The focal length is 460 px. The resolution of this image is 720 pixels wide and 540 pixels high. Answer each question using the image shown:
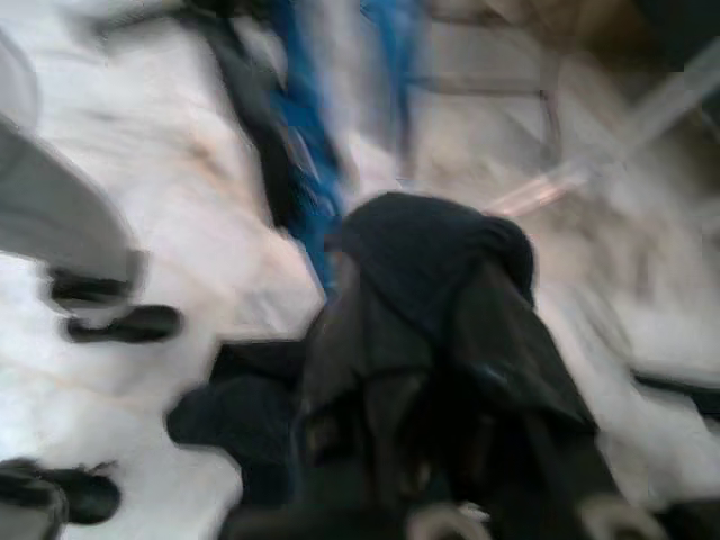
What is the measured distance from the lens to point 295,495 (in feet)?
0.257

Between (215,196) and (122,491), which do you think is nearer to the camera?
(122,491)

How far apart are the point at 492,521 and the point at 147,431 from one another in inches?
32.70

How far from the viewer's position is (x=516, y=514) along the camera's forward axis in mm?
76

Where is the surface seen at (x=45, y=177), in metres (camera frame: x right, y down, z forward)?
(-0.238, -0.068, 0.351)

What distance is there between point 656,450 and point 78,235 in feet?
3.885

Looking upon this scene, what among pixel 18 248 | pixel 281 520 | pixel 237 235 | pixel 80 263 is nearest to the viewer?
pixel 281 520

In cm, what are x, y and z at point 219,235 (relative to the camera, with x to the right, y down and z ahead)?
(-28.8, -6.3, 95.7)

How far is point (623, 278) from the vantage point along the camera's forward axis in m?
1.209

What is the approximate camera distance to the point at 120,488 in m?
0.739

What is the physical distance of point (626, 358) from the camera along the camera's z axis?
1.108 meters

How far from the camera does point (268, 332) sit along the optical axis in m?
0.906

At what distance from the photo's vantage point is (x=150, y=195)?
3.131 feet

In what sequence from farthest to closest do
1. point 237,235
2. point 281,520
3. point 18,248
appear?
point 237,235, point 18,248, point 281,520

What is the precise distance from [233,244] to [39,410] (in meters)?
0.430

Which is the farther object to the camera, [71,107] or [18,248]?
[71,107]

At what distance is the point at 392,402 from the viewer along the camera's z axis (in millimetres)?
85

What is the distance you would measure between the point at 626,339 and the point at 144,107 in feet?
4.107

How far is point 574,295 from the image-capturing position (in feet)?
3.724

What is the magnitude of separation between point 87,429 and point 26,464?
8.7 centimetres

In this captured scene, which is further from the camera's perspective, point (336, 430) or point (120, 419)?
point (120, 419)

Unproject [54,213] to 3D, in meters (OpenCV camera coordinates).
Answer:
(-0.244, -0.043, 0.370)

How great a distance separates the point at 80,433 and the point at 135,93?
71.3 centimetres
